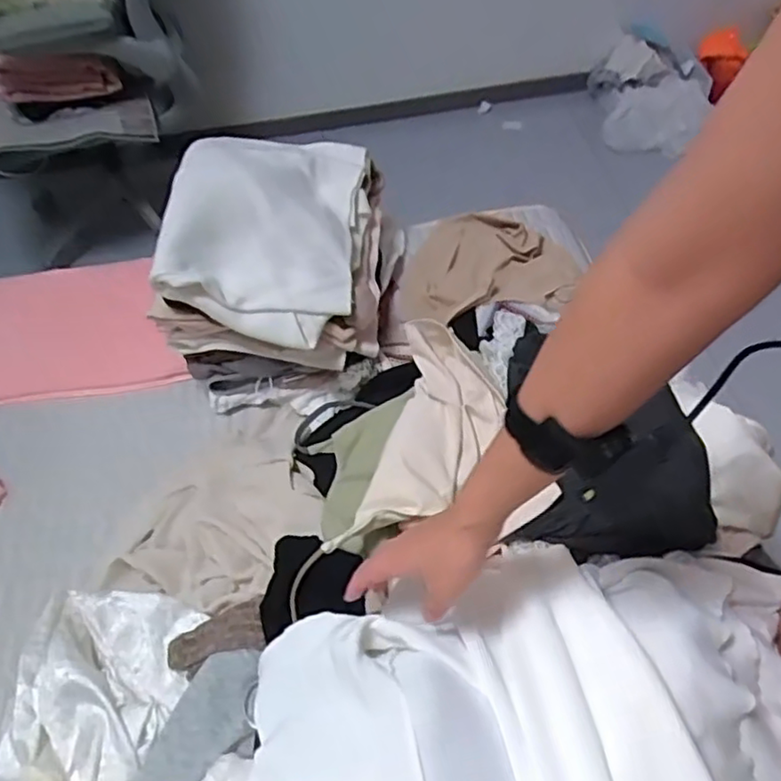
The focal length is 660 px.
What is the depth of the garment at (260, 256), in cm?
87.0
